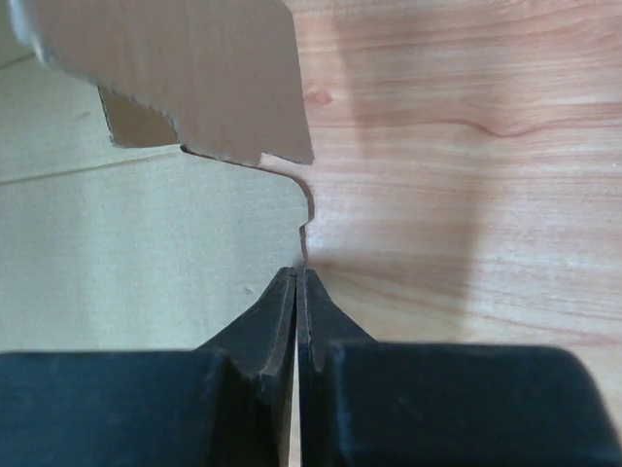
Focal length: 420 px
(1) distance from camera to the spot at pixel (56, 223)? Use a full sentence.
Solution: Looking through the camera, the spot at pixel (56, 223) is about 188 mm away.
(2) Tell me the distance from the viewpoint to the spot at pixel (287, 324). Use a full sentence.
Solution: Relative to the camera, the spot at pixel (287, 324) sits at a depth of 94 mm.
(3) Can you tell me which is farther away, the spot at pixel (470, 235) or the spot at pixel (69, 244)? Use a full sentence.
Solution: Measured from the camera, the farther of the spot at pixel (470, 235) and the spot at pixel (69, 244) is the spot at pixel (69, 244).
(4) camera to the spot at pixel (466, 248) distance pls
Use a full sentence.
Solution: Looking through the camera, the spot at pixel (466, 248) is about 134 mm away.
